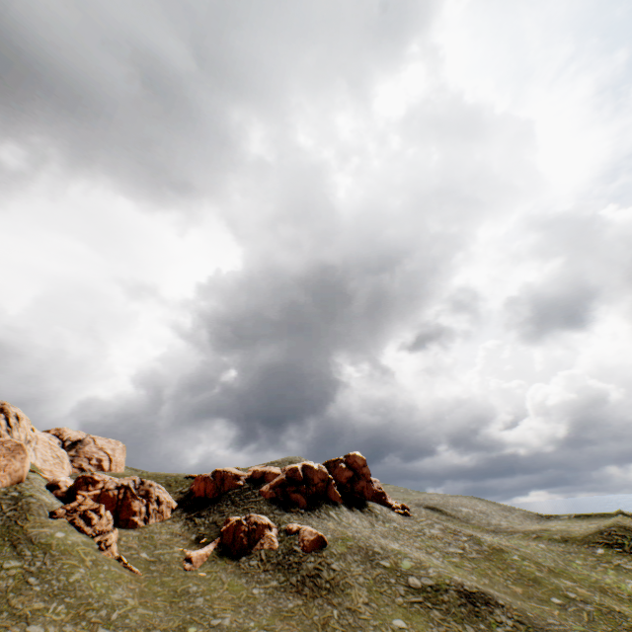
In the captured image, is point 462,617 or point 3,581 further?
point 462,617

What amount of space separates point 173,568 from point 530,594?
118ft

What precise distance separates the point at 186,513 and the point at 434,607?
31.9 m

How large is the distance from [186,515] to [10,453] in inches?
853

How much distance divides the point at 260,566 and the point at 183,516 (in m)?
15.9

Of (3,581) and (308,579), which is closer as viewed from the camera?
(3,581)

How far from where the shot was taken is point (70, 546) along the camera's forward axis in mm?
27734

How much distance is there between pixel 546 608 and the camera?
30.0m

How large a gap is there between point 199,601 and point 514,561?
3701cm

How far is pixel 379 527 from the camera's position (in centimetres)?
4378

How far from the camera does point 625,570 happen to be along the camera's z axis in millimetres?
39188

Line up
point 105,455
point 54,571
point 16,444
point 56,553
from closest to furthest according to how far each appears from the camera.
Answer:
1. point 54,571
2. point 56,553
3. point 16,444
4. point 105,455

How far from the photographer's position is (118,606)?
23.7 metres

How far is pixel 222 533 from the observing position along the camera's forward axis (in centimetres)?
3666

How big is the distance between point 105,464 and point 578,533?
8747cm

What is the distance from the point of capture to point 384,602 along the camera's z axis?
28.0 m

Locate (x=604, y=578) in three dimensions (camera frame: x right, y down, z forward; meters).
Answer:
(33.99, 30.85, 37.19)

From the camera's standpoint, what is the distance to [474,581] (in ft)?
108

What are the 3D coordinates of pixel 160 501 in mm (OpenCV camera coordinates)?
(-20703, 24646, 42062)

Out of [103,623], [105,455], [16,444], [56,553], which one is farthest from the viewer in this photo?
[105,455]

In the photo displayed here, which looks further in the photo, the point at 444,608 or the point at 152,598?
the point at 444,608

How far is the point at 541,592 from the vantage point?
107 feet

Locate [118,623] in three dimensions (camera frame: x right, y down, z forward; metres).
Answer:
(-13.96, 21.69, 22.28)
